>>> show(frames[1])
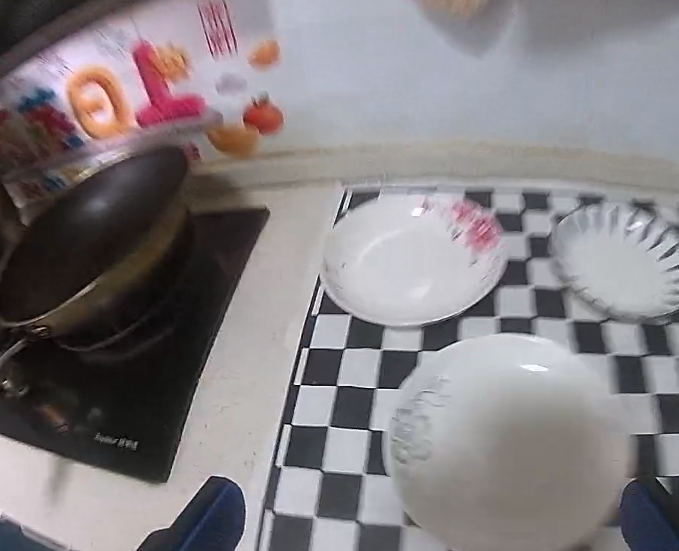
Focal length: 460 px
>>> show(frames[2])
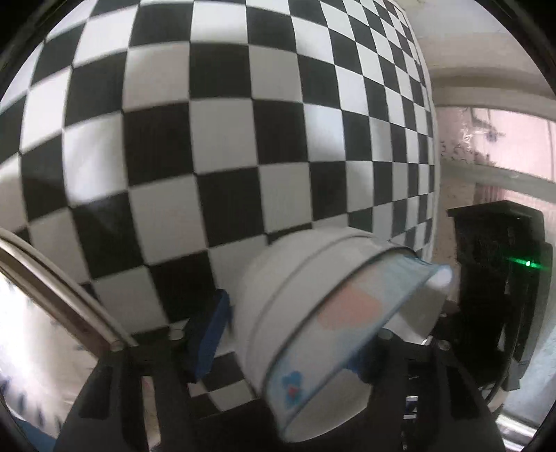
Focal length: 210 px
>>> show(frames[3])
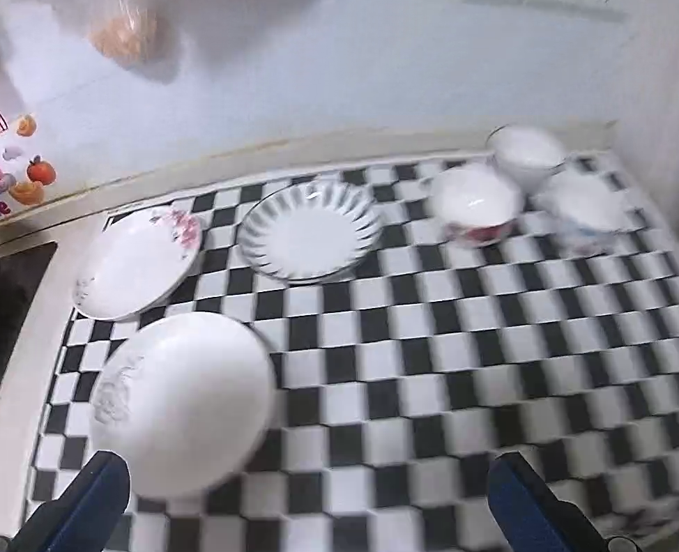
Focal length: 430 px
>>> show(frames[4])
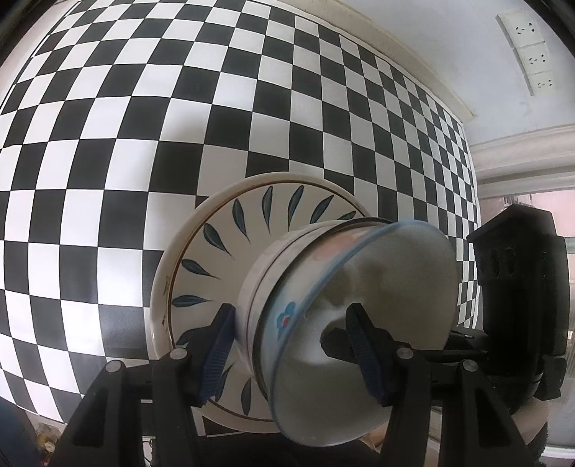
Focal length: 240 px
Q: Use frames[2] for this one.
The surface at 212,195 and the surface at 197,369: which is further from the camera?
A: the surface at 212,195
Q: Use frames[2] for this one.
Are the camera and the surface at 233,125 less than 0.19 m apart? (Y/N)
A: Y
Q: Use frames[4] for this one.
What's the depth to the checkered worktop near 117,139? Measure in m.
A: 0.142 m
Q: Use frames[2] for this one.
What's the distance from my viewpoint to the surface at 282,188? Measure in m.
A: 0.131 m
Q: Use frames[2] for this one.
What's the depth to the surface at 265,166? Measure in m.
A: 0.121 m
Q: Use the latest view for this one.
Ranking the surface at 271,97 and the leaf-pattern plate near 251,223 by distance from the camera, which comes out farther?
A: the surface at 271,97
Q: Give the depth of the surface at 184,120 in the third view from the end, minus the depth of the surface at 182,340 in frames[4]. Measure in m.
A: -0.031 m
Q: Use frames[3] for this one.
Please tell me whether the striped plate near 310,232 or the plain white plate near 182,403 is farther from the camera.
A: the striped plate
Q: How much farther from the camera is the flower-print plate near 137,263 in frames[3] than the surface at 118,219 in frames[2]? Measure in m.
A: 0.472 m
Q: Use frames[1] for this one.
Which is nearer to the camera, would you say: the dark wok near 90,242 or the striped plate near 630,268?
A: the striped plate
